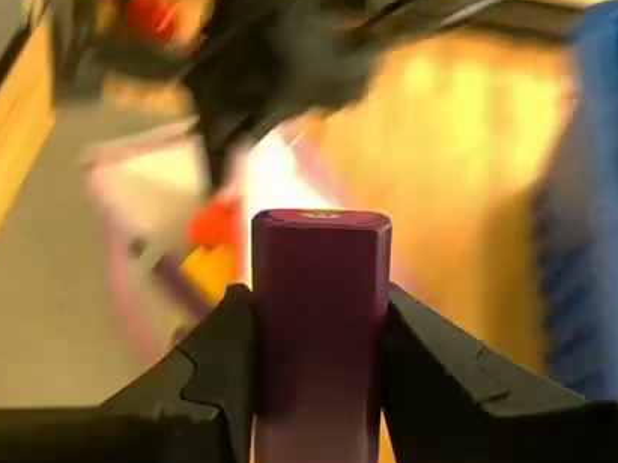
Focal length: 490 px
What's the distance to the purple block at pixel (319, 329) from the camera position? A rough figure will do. It's about 3 inches away.
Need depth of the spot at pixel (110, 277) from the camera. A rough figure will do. Its depth is about 17 inches.
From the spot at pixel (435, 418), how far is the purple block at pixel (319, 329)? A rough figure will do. About 1 inch, straight-line.
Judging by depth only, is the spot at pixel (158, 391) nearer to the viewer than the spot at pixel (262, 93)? yes
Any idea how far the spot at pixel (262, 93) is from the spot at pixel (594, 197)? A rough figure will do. I'd say 8 inches.
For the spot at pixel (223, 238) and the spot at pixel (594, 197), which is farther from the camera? The spot at pixel (223, 238) lies farther out.
